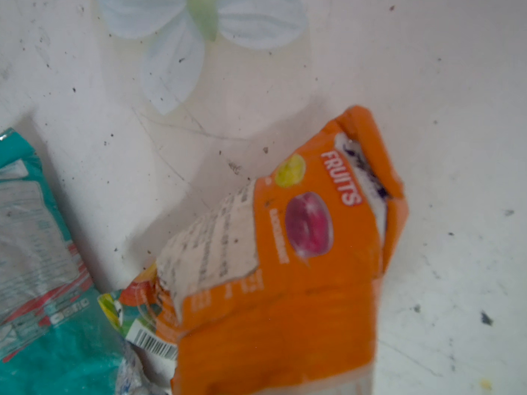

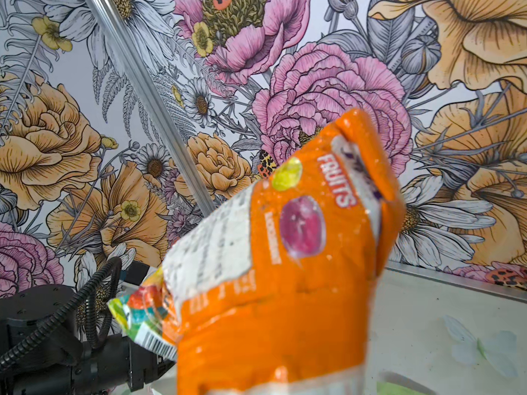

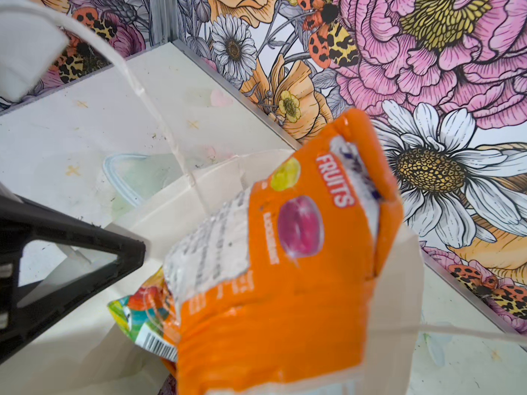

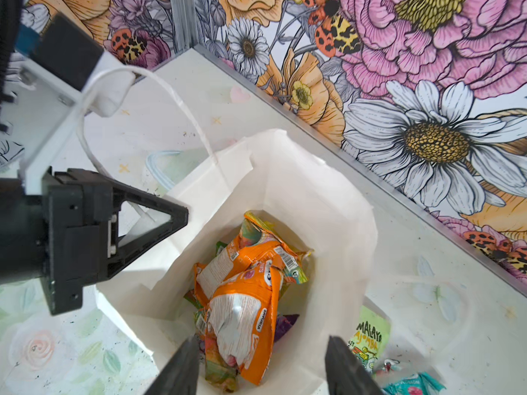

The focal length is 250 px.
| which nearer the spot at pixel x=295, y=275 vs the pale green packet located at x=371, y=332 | spot at pixel x=295, y=275 |
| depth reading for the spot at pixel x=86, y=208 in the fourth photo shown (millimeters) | 132 |
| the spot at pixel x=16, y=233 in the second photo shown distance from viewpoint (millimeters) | 537 |
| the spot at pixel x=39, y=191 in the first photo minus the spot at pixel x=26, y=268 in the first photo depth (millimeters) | 22 |
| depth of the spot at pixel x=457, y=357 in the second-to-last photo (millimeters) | 430 |
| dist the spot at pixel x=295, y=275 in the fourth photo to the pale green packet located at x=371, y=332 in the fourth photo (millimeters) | 201 |
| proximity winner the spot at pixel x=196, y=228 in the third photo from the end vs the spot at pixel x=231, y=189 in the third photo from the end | spot at pixel x=196, y=228 in the third photo from the end |
